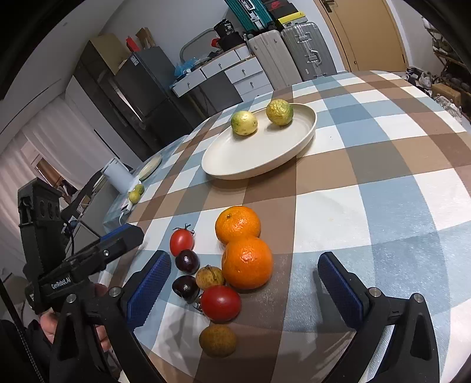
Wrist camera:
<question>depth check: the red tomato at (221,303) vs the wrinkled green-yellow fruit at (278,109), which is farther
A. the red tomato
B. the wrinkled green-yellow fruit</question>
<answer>B</answer>
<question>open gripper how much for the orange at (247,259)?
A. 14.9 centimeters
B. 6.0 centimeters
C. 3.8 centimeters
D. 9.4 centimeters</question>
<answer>C</answer>
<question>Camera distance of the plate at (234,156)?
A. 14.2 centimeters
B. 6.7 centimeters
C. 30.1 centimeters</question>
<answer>C</answer>
